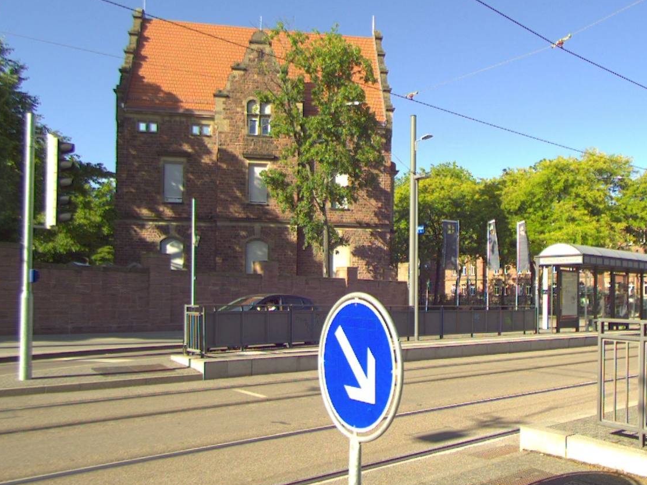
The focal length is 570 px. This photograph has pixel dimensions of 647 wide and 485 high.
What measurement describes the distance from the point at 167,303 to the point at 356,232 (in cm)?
1914

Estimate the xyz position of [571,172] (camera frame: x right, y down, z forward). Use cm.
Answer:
(1918, -520, 4348)

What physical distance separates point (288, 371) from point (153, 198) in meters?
28.8

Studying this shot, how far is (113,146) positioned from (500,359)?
3074cm

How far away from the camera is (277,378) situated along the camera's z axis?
33.1 ft

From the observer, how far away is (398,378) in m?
10.1

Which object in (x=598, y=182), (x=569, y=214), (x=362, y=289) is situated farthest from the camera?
(x=569, y=214)

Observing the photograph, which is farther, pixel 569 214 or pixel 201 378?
pixel 569 214

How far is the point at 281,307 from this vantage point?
51.7 ft

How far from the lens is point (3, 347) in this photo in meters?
13.6

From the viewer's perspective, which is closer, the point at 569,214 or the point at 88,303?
the point at 88,303

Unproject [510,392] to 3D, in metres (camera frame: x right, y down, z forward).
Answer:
(2.91, 2.23, 8.57)

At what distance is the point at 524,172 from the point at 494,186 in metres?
3.93

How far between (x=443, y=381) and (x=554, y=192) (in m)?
45.6

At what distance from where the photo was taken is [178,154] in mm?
37601

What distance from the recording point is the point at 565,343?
56.4 feet

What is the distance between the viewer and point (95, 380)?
9.14 meters

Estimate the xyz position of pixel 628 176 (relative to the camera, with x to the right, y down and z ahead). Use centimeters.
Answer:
(2366, -496, 4327)

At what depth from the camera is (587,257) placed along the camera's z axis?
19.2m

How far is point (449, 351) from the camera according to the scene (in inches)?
553

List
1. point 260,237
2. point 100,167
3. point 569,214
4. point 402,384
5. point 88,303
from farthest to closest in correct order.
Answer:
point 569,214
point 260,237
point 100,167
point 88,303
point 402,384

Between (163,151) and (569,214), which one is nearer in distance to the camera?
(163,151)

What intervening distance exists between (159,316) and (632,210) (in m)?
39.5
